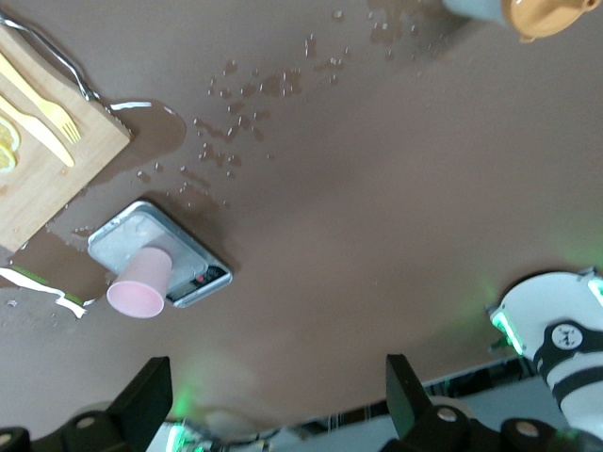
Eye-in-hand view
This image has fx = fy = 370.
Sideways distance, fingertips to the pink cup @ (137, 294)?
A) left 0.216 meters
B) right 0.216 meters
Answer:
A)
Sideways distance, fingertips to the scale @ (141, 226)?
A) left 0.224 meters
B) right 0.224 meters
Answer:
A)
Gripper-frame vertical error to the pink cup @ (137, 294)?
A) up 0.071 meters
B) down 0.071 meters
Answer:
B)
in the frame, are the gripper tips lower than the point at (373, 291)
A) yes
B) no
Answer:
A)
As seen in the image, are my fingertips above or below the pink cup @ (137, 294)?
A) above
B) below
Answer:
B)
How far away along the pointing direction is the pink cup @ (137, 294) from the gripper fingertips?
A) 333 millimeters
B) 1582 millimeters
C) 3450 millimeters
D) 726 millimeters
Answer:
A)
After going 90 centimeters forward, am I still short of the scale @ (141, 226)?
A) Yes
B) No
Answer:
B)
